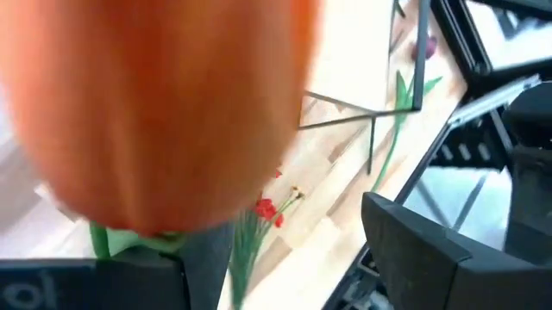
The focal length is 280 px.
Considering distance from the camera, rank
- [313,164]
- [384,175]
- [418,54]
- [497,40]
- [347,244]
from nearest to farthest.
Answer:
1. [418,54]
2. [313,164]
3. [347,244]
4. [384,175]
5. [497,40]

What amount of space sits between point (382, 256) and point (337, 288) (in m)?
0.375

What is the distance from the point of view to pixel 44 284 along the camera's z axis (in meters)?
0.035

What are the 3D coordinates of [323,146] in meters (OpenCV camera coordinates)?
(0.066, -0.015, 0.401)

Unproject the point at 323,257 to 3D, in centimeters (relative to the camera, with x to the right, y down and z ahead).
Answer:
(6.6, 14.6, 40.3)

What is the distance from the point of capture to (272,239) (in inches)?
14.28

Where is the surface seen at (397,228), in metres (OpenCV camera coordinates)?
(0.034, 0.020, 0.078)

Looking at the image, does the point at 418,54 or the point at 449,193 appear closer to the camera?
the point at 418,54

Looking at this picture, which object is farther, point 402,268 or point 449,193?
point 449,193

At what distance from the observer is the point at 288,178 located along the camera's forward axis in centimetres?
37.3

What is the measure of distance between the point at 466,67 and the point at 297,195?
45.8cm

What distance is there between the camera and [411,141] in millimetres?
495

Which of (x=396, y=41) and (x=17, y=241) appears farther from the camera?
(x=396, y=41)

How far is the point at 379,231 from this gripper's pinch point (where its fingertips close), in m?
0.031

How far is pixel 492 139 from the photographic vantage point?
0.624 m

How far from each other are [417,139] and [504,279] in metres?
0.507

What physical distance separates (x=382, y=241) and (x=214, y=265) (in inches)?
1.99

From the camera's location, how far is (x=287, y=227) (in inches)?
14.71

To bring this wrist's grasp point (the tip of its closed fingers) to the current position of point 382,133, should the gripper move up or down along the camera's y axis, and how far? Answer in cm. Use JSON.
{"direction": "up", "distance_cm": 5.9}

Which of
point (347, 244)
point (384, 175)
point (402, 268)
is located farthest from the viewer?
point (384, 175)

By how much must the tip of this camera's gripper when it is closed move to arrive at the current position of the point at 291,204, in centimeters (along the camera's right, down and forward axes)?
(0.9, 4.5, 26.7)

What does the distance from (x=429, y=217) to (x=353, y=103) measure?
2.006m

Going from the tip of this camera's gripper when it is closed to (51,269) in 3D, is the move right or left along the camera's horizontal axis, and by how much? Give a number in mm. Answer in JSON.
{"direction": "left", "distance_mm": 38}

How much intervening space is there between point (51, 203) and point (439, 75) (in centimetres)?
62.1

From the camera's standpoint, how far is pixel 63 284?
3.5cm

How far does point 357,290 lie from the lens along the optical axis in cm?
40.3

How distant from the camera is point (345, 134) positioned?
1.378 feet
